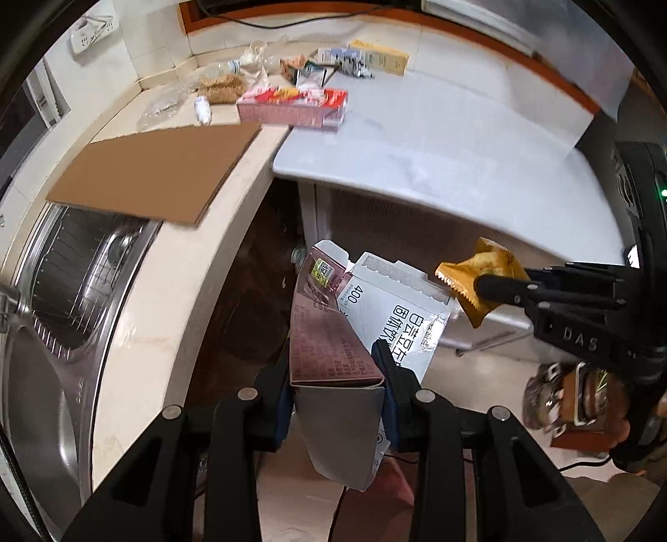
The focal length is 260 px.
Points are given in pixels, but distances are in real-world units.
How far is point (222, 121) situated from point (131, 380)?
341mm

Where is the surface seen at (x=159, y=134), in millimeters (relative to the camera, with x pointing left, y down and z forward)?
(269, -230, 282)

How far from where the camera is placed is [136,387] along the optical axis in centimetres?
16.2

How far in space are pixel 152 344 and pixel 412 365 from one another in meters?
0.212

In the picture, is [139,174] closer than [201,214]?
No

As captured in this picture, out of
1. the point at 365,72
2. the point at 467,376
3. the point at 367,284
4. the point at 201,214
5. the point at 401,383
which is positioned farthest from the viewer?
the point at 467,376

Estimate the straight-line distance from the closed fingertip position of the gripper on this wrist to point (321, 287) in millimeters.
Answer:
70

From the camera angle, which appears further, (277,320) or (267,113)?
(277,320)

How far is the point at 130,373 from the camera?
0.166 m

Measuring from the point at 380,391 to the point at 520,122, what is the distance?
58.4cm

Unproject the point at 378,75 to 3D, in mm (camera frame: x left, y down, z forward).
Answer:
(-87, -388, 360)

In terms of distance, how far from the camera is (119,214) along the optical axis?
0.750 ft

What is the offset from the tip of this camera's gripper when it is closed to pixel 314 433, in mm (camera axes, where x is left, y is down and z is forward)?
(8, 31, -33)

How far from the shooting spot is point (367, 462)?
10.1 cm

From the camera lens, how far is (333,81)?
34.2 cm

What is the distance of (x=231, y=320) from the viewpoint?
1.085 feet

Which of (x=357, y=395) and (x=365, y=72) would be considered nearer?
(x=357, y=395)

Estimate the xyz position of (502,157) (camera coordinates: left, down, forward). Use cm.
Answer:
(-25.1, -18.3, 28.2)

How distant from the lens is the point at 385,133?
0.281 metres

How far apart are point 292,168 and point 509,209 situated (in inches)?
10.07

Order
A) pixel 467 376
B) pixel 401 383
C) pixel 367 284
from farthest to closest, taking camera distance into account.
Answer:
pixel 467 376 > pixel 367 284 > pixel 401 383

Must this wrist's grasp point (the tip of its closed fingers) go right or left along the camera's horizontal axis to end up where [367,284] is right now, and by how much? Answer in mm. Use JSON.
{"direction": "right", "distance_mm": 27}

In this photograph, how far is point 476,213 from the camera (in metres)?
0.238

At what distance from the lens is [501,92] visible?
337 millimetres

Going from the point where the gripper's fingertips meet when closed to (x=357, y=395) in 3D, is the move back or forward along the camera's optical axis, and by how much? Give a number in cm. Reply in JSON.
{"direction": "back", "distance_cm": 4.6}
